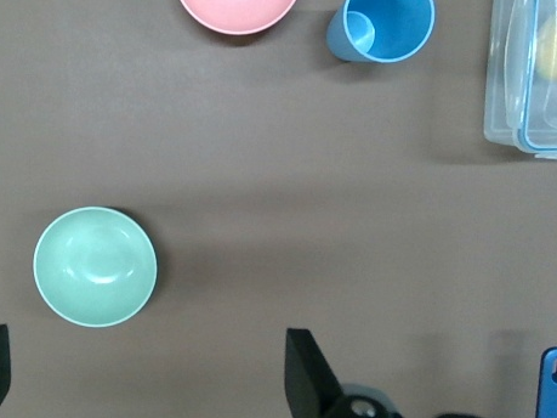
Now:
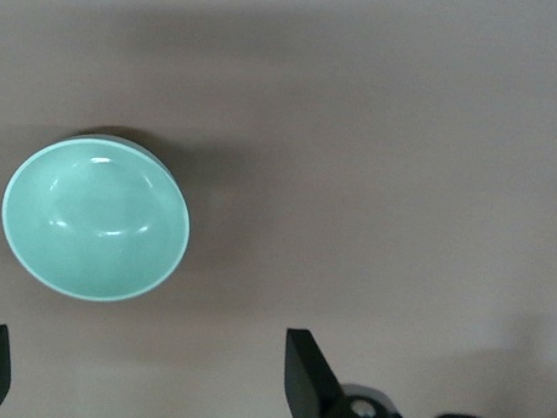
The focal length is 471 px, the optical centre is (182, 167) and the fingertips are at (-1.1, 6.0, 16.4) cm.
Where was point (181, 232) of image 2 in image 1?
[152, 277]
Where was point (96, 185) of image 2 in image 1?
[97, 245]
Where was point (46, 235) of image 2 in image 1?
[62, 280]
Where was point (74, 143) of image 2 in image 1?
[84, 211]
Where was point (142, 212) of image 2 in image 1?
[128, 264]
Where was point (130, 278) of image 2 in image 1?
[118, 310]
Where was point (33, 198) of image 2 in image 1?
[55, 253]
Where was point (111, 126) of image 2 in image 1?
[110, 205]
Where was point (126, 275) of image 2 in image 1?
[116, 308]
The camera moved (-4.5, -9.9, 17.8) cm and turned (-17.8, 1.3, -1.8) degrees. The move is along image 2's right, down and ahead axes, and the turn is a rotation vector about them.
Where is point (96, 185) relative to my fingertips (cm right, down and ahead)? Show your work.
Same point in image 1: (97, 245)
Lens distortion: small
Without the rotation = (97, 245) rotated by (17.8, -1.3, 1.8) degrees = (86, 95)
Parallax in y = 95 - 185 = -90 px
Pixels from centre = 95 - 167 = -72 px
Depth = (focal length · move down - pixels from centre · move ahead) / parallax = (471 · (-9.9) - (-72) · 17.8) / (-90) = (-4662.9 - (-1281.6)) / (-90) = -3381.3 / (-90) = 37.6 cm
Right of the camera = (x - centre x) · depth / focal length = (96 - 182) · 37.6 / 471 = -6.9 cm
Down from the camera = (y - centre y) · depth / focal length = (185 - 167) · 37.6 / 471 = 1.4 cm
Offset = (right, down, depth) - fingertips = (-6.9, 1.4, 37.6) - (-1.1, 6.0, 16.4) = (-5.8, -4.6, 21.2) cm
Between the fingers? no
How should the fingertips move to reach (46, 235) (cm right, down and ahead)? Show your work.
Same point in image 1: (62, 280)
Lens distortion: small
Without the rotation = (62, 280) rotated by (17.8, -1.3, 1.8) degrees = (52, 128)
Parallax in y = 128 - 235 = -107 px
Pixels from centre = 128 - 167 = -39 px
Depth = (focal length · move down - pixels from centre · move ahead) / parallax = (471 · (-9.9) - (-39) · 17.8) / (-107) = (-4662.9 - (-694.2)) / (-107) = -3968.7 / (-107) = 37.1 cm
Right of the camera = (x - centre x) · depth / focal length = (46 - 182) · 37.1 / 471 = -10.7 cm
Down from the camera = (y - centre y) · depth / focal length = (235 - 167) · 37.1 / 471 = 5.4 cm
Offset = (right, down, depth) - fingertips = (-10.7, 5.4, 37.1) - (-1.1, 6.0, 16.4) = (-9.6, -0.6, 20.7) cm
Between the fingers? no
